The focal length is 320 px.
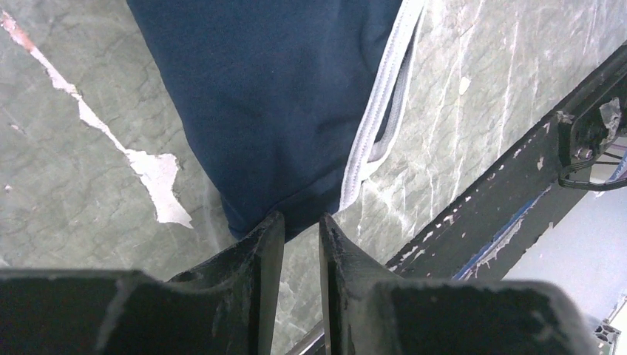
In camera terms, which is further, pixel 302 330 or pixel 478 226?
pixel 478 226

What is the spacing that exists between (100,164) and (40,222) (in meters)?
0.03

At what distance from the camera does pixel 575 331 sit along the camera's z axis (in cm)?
3.1

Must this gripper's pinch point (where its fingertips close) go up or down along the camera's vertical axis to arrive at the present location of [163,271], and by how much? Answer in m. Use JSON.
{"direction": "down", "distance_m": 0.021}

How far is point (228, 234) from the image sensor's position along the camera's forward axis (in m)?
0.14

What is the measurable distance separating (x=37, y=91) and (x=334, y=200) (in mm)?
126

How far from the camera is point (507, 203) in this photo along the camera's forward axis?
0.26 meters

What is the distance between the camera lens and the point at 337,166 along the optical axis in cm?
16.5

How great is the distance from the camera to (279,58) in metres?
0.13

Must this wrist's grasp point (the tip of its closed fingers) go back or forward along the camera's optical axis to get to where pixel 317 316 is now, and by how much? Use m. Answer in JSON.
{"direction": "forward", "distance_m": 0.040}

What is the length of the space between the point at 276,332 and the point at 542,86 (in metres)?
0.26

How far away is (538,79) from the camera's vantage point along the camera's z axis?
0.764ft

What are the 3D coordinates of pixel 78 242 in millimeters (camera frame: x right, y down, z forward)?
(-85, 23, 115)

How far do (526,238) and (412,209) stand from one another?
0.540 ft

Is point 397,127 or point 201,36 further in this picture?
point 397,127

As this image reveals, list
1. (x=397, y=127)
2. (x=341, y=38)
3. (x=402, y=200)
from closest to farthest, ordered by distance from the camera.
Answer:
1. (x=341, y=38)
2. (x=397, y=127)
3. (x=402, y=200)

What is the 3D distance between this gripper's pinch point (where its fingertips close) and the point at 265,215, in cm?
1.6

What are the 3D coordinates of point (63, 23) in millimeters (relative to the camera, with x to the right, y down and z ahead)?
(-76, -47, 96)

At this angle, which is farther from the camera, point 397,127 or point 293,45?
point 397,127

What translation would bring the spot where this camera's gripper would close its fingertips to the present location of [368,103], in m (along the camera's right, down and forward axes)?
(0.035, -0.057, 0.015)

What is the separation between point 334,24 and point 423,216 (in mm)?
133

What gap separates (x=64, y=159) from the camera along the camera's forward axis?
0.347ft

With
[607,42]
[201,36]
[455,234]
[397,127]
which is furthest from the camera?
[607,42]

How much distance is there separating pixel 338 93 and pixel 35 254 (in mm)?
135

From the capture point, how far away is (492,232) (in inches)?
10.33

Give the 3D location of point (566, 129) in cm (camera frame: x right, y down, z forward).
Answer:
(21.3, -4.2, 26.4)

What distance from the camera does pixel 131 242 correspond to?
0.12 m
